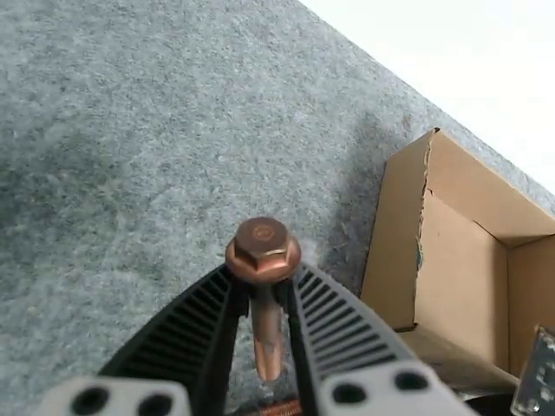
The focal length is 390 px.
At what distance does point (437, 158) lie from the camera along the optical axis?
0.964 ft

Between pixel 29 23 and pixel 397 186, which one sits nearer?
pixel 29 23

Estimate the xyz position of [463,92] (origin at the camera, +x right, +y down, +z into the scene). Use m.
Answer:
(0.175, -0.109, 0.371)

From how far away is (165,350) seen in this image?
0.289 ft

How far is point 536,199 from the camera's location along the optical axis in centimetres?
42.0

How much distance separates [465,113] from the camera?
38.9 cm

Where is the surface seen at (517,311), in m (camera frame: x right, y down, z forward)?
(0.195, 0.085, 0.318)

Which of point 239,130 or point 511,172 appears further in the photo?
point 511,172

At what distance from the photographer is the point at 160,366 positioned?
8.4 centimetres

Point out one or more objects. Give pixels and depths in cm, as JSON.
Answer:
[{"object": "copper bolt", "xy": [263, 250], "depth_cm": 10.4}]

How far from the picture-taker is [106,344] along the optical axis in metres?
0.174

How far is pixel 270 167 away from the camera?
0.256 metres

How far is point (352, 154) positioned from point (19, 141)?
214 millimetres

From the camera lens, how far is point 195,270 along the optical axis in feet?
0.675

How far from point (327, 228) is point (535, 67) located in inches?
9.45

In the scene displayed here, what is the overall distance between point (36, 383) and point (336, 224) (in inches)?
7.31

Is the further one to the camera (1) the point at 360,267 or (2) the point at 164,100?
(1) the point at 360,267

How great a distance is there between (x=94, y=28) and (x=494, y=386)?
31.8cm
